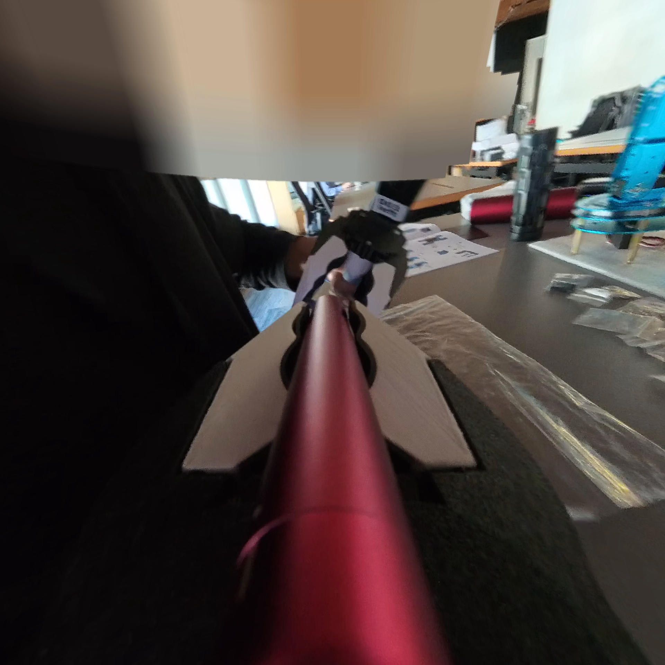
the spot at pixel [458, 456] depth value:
6 centimetres
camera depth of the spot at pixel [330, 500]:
5 centimetres
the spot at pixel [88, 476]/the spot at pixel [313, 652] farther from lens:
the spot at pixel [88, 476]
